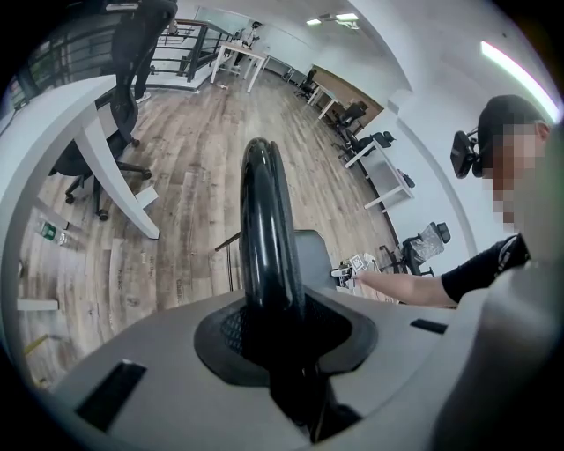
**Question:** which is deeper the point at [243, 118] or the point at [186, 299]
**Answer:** The point at [243, 118]

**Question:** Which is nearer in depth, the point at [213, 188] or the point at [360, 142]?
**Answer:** The point at [213, 188]

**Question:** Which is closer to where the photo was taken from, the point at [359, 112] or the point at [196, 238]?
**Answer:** The point at [196, 238]

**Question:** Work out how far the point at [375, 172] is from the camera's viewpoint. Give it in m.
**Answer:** 2.66 m

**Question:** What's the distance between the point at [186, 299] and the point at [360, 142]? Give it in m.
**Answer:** 3.53 m

